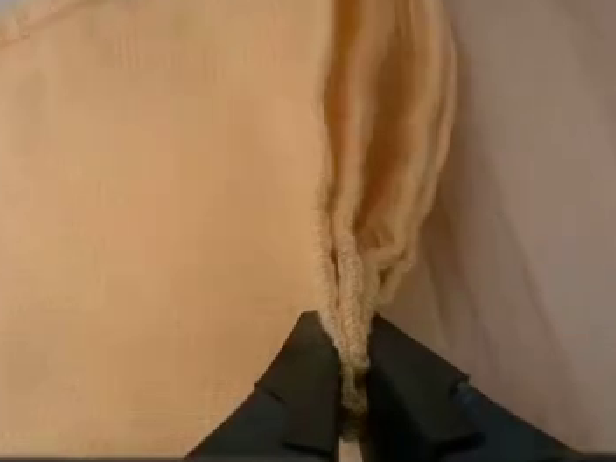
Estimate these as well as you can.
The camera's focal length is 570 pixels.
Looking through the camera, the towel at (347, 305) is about 10.9 cm away.
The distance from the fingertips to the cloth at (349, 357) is 2.0 cm.
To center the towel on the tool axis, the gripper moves 0.2 cm right and 0.8 cm up.
